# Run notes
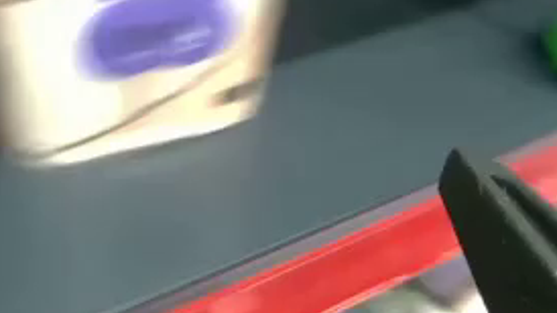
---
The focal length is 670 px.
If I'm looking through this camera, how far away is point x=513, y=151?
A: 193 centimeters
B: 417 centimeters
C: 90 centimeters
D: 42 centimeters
D
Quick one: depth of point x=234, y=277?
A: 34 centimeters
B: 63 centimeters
A
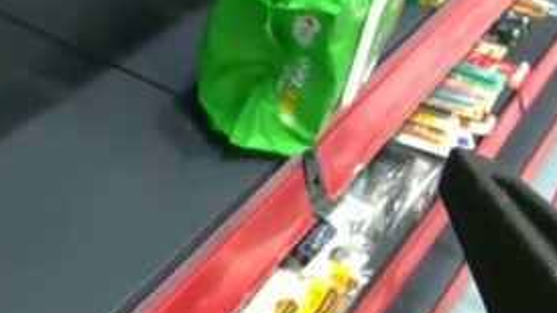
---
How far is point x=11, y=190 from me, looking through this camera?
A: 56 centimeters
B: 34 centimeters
B
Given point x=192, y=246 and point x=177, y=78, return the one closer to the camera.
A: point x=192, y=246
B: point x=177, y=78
A
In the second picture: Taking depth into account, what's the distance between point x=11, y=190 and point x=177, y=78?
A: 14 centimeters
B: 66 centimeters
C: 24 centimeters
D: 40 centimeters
A
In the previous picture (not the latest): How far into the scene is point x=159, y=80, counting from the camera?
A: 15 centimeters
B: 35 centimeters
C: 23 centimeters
B
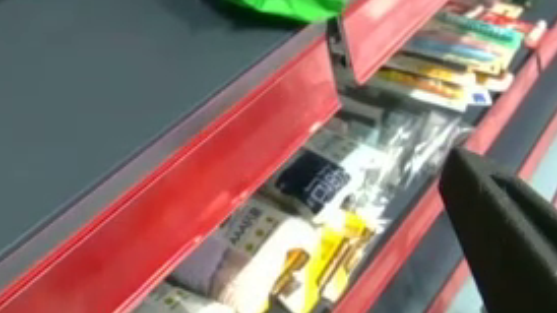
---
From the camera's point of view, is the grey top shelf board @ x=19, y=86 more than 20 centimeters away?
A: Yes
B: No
A
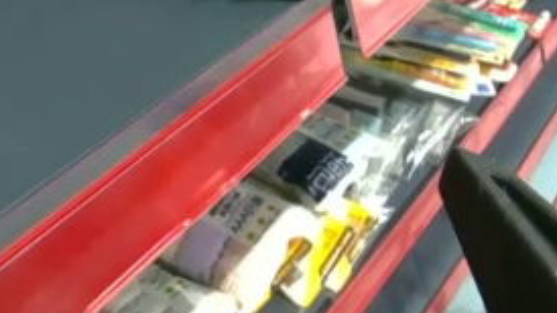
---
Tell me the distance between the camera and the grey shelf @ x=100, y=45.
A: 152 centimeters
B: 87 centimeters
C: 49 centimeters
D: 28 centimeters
D
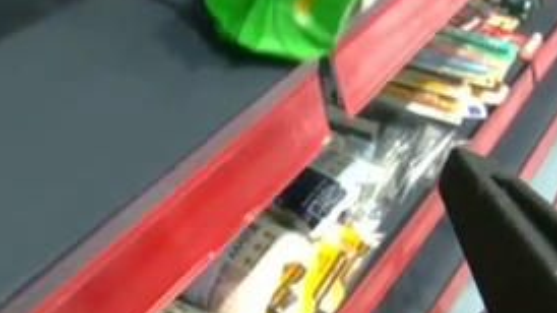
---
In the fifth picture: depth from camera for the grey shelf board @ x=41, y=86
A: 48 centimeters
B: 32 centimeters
B
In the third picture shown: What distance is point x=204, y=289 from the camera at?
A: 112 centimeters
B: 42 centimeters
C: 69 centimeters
C
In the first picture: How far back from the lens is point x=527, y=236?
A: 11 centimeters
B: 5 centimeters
A
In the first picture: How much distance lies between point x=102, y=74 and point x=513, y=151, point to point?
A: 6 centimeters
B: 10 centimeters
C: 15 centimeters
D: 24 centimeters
D
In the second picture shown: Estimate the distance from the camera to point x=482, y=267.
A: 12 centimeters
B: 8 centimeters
A
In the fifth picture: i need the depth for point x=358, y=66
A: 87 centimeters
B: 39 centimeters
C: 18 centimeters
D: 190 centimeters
B
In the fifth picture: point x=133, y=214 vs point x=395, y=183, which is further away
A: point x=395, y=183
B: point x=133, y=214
A
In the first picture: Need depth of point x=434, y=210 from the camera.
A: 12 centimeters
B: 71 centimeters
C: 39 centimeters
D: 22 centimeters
C
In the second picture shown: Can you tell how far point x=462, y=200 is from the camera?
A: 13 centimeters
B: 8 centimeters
A
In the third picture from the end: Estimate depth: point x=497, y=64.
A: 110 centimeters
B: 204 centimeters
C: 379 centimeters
A
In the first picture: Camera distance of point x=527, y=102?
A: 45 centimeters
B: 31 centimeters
A
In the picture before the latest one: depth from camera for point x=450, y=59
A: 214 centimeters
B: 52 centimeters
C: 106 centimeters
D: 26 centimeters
C
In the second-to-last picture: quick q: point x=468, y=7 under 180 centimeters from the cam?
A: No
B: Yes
B
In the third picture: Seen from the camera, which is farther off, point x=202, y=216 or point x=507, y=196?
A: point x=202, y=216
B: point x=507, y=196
A
